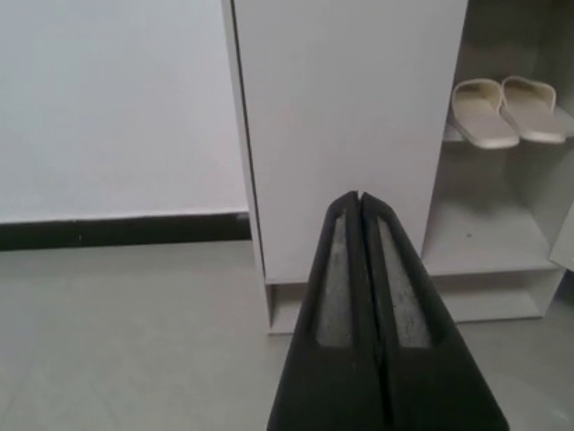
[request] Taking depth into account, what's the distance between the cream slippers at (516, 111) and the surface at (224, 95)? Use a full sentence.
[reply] The direct distance between the cream slippers at (516, 111) and the surface at (224, 95) works out to 43.4 centimeters.
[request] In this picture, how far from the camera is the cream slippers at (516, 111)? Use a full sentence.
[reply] From where the picture was taken, the cream slippers at (516, 111) is about 59.9 centimeters away.
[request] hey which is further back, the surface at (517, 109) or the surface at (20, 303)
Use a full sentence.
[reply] Ranking the surface at (517, 109) and the surface at (20, 303) by depth, the farther comes out as the surface at (20, 303).
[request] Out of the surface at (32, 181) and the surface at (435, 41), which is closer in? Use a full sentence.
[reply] Between the surface at (435, 41) and the surface at (32, 181), the nearer to the camera turns out to be the surface at (435, 41).
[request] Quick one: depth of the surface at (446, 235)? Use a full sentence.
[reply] From where the picture was taken, the surface at (446, 235) is about 71.7 centimeters away.
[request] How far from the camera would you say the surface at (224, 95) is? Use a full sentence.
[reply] Relative to the camera, the surface at (224, 95) sits at a depth of 74.1 centimeters.
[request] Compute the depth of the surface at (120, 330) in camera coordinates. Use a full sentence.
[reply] Measured from the camera, the surface at (120, 330) is 77.6 centimeters away.
